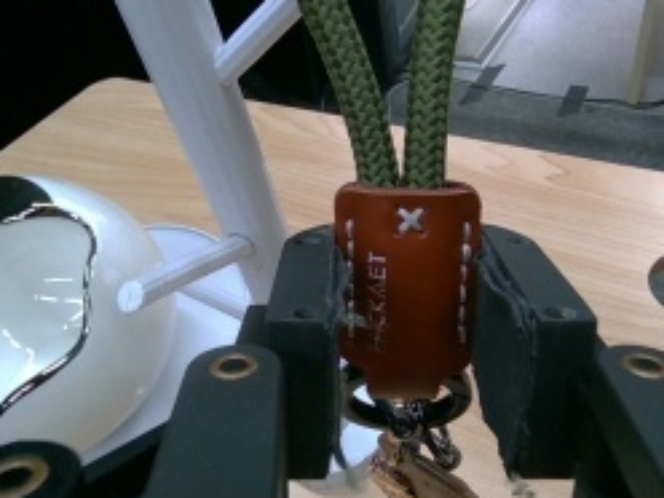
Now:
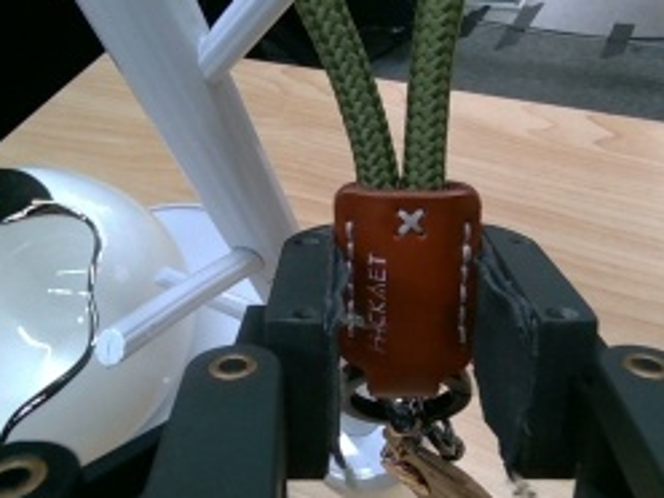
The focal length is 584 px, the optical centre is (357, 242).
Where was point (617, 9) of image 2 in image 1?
[572, 72]
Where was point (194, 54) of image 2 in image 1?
[211, 60]
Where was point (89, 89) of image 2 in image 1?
[73, 119]
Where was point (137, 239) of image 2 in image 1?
[129, 246]
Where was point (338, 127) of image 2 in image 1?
[313, 157]
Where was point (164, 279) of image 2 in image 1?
[152, 282]
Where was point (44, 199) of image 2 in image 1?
[44, 202]
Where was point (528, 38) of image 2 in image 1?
[491, 96]
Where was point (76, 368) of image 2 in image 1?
[69, 356]
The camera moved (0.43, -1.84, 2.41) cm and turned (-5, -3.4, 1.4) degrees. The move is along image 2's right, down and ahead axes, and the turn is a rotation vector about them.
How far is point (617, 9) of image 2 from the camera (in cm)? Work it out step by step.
Match in image 1: (572, 72)
Lens distortion: small
Corrected for the turn = (572, 72) rotated by (5, 3.4, -1.4) degrees = (615, 4)
Disparity in y = 4 - 9 = -5 px, too small to triangulate
Depth ~ 144.4 cm
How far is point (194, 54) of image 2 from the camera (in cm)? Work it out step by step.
Match in image 1: (211, 60)
Lens distortion: small
Corrected for the turn = (211, 60) rotated by (5, 3.4, -1.4) degrees = (238, 9)
Disparity in y = 9 - 54 = -45 px
Pixels from centre = 9 - 242 = -233 px
Depth = (focal length * move down - pixels from centre * move ahead) / disparity = (584 * (-1.84) - (-233) * 2.41) / (-45) = (-1074.56 - (-561.53)) / (-45) = -513.03 / (-45) = 11.4 cm
